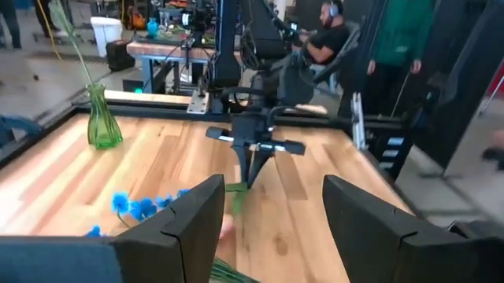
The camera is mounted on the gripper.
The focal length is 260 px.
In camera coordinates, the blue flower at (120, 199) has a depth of thirty-seven centimetres.
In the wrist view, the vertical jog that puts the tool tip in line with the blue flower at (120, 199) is fifteen centimetres down.
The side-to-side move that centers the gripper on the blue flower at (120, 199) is twenty centimetres left.
